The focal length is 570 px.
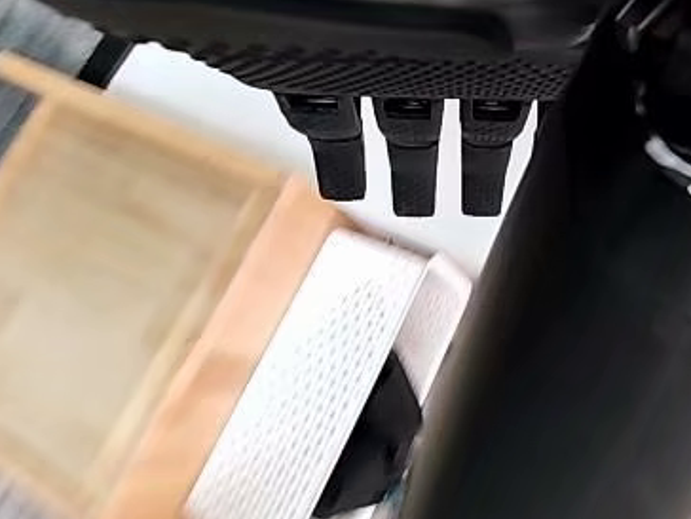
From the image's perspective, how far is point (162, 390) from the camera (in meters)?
0.642

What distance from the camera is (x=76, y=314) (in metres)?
0.701

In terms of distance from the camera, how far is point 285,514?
673mm

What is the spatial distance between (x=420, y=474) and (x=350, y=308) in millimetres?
568

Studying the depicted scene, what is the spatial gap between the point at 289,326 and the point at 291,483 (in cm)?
16.7

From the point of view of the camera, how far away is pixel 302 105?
0.412 ft

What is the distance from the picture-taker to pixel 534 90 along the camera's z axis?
0.089 meters

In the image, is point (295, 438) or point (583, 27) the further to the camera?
point (295, 438)

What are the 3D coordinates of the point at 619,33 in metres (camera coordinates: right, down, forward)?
(0.029, -0.024, 0.055)

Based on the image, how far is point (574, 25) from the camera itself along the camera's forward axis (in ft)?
0.185

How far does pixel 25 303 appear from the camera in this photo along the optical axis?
728mm

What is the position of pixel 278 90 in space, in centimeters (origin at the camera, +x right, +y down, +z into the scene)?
(-1.2, -3.0, 10.3)

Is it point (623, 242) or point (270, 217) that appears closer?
point (623, 242)

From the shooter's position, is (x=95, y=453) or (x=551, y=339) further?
(x=95, y=453)

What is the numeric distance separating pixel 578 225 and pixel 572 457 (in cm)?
3.0

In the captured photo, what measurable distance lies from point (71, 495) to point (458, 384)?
684 millimetres

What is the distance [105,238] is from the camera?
27.62 inches
